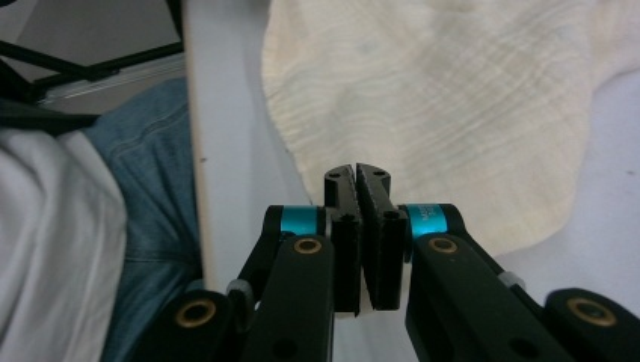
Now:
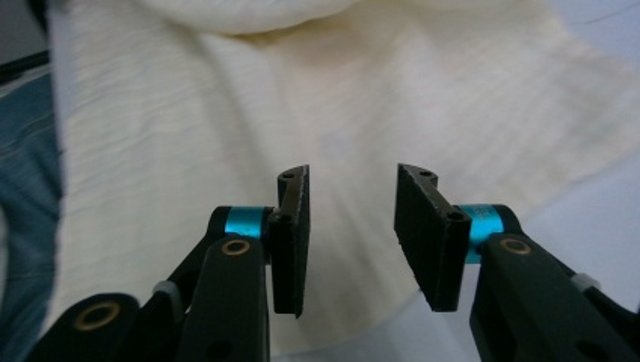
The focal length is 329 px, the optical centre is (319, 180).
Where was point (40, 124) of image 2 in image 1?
[160, 123]
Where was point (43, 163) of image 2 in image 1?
[158, 159]
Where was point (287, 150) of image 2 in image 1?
[418, 186]
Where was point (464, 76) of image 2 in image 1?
[610, 133]
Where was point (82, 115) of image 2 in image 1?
[220, 126]
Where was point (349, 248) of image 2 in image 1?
hidden
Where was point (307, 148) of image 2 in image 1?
[438, 187]
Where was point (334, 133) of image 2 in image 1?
[466, 176]
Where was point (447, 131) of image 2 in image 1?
[591, 190]
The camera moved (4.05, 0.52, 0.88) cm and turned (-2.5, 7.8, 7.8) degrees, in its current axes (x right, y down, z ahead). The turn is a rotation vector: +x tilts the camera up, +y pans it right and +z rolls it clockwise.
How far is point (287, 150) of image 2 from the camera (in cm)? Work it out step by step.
In image 1: (418, 186)
Lens distortion: small
With the camera's turn undone = (418, 186) rotated by (2.5, -7.8, -7.8) degrees = (370, 162)
Shift in x = 370 − 287 = 83 px
Pixels from centre = 370 − 319 = 51 px
Depth = (focal length × move right − pixels from centre × move ahead) / shift = (329 × 4.05 − 51 × 0.88) / 83 = (1332.45 − 44.88) / 83 = 1287.57 / 83 = 15.5 cm
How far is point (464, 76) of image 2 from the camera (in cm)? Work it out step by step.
In image 1: (610, 133)
Lens distortion: small
With the camera's turn undone = (610, 133) rotated by (2.5, -7.8, -7.8) degrees = (532, 91)
Shift in x = 532 − 464 = 68 px
Pixels from centre = 532 − 319 = 213 px
Depth = (focal length × move right − pixels from centre × move ahead) / shift = (329 × 4.05 − 213 × 0.88) / 68 = (1332.45 − 187.44) / 68 = 1145.01 / 68 = 16.8 cm
